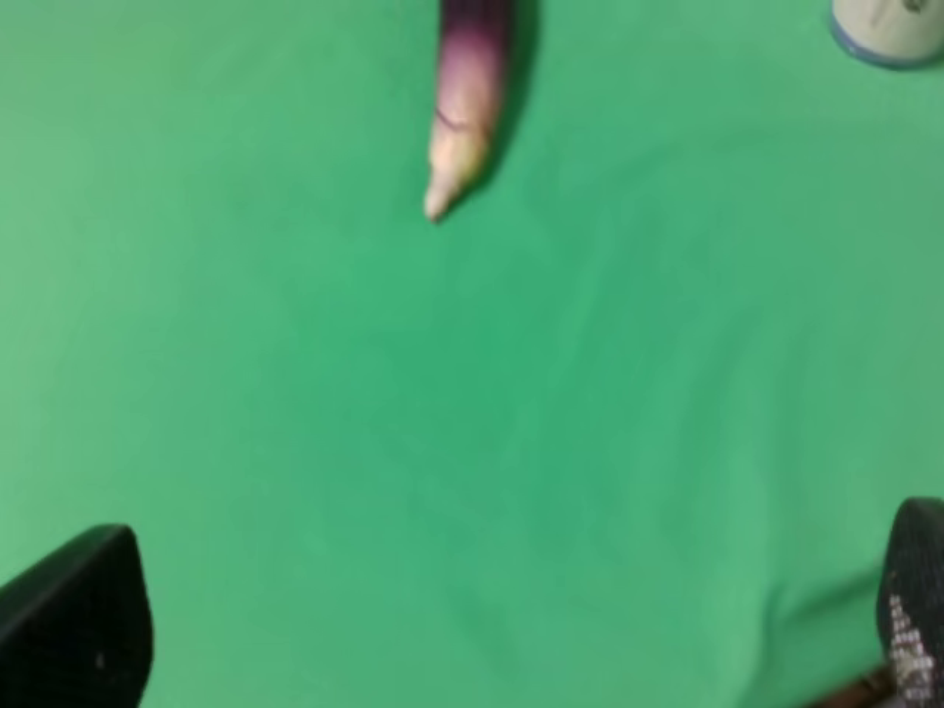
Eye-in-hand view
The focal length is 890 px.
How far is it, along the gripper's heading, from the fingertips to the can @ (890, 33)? 38.9 cm or so.
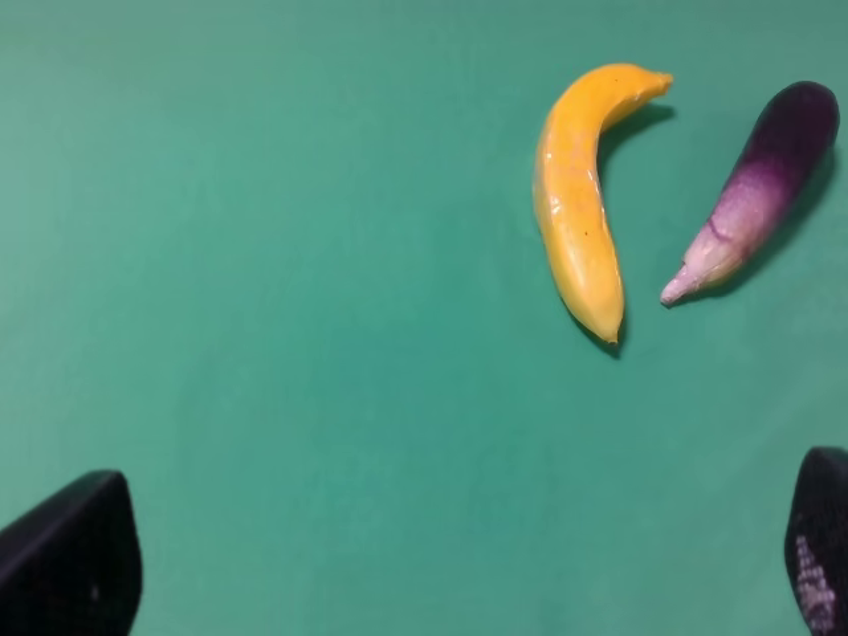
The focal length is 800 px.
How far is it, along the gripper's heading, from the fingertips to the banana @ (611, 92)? 36.3 cm or so.
